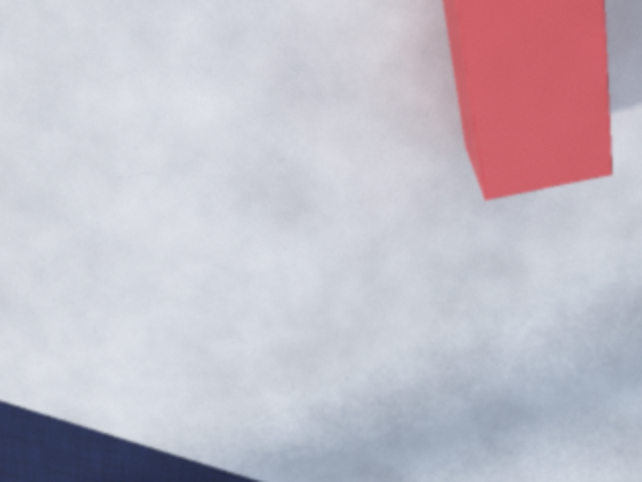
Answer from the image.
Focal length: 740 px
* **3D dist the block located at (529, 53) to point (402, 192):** 0.104 metres
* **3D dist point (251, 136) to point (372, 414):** 0.164 metres
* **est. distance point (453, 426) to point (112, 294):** 0.192 metres
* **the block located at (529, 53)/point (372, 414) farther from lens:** Point (372, 414)
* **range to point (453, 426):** 0.398 metres
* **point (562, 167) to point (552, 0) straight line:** 0.057 metres
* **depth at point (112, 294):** 0.371 metres
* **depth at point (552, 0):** 0.243 metres
